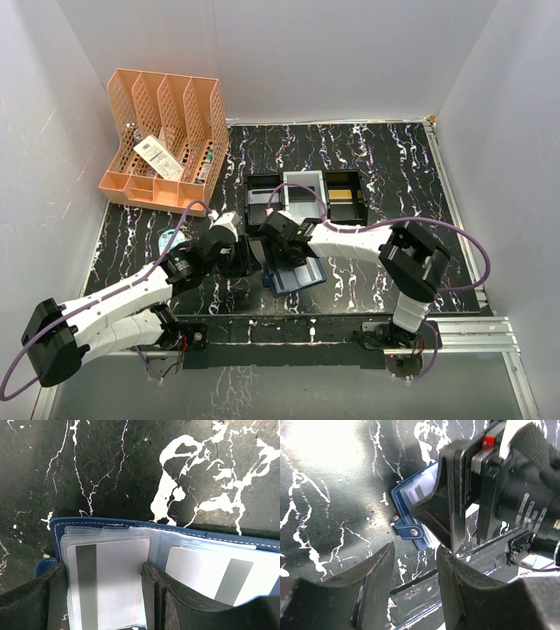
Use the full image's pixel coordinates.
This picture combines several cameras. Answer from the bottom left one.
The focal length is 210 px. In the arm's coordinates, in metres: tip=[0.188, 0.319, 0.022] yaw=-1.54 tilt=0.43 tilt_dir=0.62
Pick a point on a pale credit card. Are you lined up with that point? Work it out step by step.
Pale credit card: at (117, 582)
Going straight down, the gripper lands at: (105, 565)
Gap right in the picture ≈ 0.010 m
Gap up in the picture ≈ -0.008 m
Picture right, in the arm's axes = (cos(yaw), sin(yaw)) = (cos(-1.54), sin(-1.54)) = (0.031, -1.000)
Picture up, in the arm's axes = (-sin(yaw), cos(yaw)) = (1.000, 0.031)
Move = gap right * picture right + gap up * picture up = 0.010 * (0.031, -1.000) + (-0.008) * (1.000, 0.031) = (-0.008, -0.010) m
Target = tip + move = (0.188, 0.319) + (-0.008, -0.010) = (0.180, 0.309) m
Distance to move = sqrt((-0.008)^2 + (-0.010)^2) = 0.013 m
Lined up (within 0.02 m)? 0.013 < 0.02, so yes
